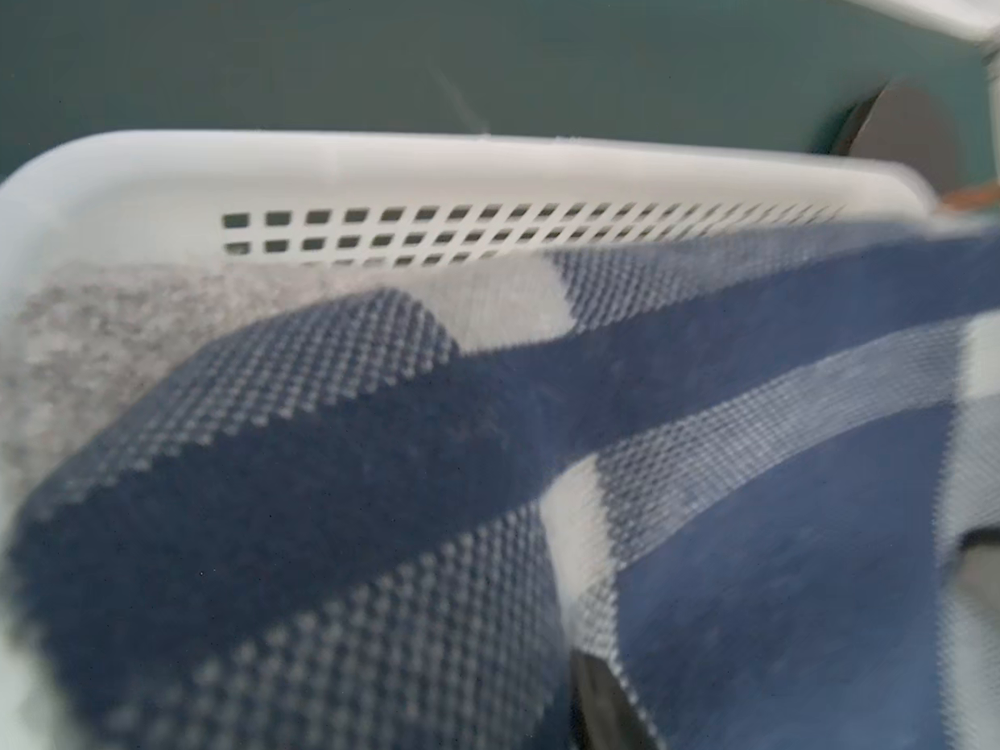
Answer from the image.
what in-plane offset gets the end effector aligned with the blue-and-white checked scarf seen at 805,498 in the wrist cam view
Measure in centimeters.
7.6 centimetres to the right, 0.8 centimetres up
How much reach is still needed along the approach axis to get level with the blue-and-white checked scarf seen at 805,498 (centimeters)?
4.2 centimetres
